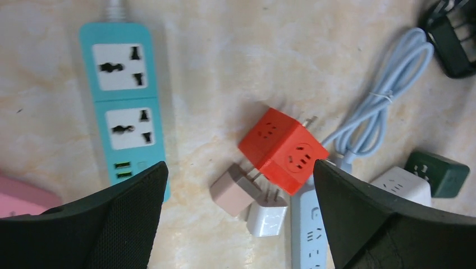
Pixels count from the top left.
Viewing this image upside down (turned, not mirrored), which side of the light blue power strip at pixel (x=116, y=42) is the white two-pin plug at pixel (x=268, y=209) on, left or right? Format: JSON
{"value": "left"}

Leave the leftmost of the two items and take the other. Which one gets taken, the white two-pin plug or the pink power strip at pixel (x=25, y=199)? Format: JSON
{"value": "the white two-pin plug"}

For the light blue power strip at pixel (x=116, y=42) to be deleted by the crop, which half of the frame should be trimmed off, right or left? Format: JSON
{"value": "left"}

